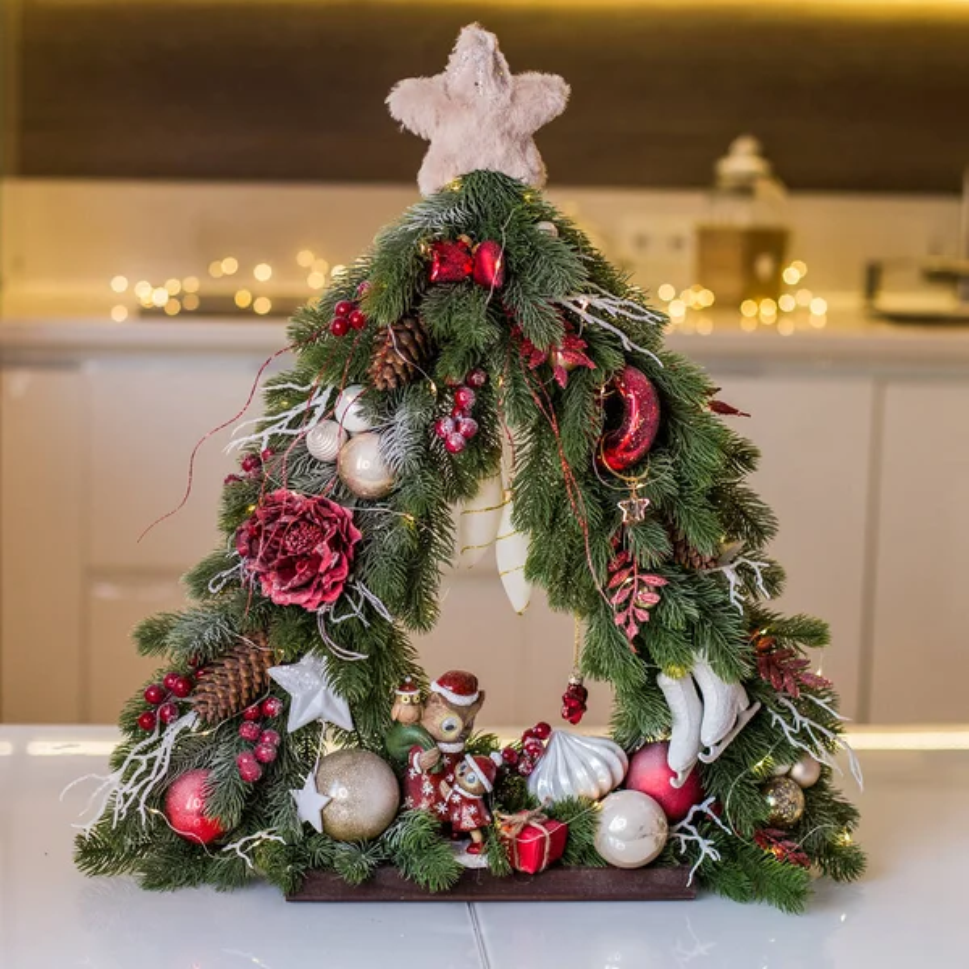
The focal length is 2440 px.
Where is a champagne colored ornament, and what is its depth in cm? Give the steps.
Location: (512, 559)
Endpoints: (507, 496), (520, 612)
Size in pixels = sqrt((520 - 507)^2 + (612 - 496)^2) = 117 px
Actual size: about 8.1 cm
Depth = focal length * actual size / size in pixels = 2440 * 8.1 / 117 = 168.9 cm
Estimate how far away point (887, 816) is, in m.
1.815
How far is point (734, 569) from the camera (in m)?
1.653
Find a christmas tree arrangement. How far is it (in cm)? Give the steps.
Location: (465, 472)
Endpoints: (459, 892), (491, 39)
Size in pixels = sqrt((491 - 459)^2 + (892 - 39)^2) = 854 px
Actual size: about 57.6 cm
Depth = focal length * actual size / size in pixels = 2440 * 57.6 / 854 = 164.6 cm
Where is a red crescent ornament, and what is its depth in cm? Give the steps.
Location: (630, 420)
Endpoints: (620, 470), (640, 370)
Size in pixels = sqrt((640 - 620)^2 + (470 - 370)^2) = 102 px
Actual size: about 6.8 cm
Depth = focal length * actual size / size in pixels = 2440 * 6.8 / 102 = 162.7 cm
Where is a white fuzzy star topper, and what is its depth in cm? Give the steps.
Location: (478, 113)
Endpoints: (396, 120), (564, 105)
Size in pixels = sqrt((564 - 396)^2 + (120 - 105)^2) = 169 px
Actual size: about 11.5 cm
Depth = focal length * actual size / size in pixels = 2440 * 11.5 / 169 = 166.0 cm
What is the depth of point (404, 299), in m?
1.614
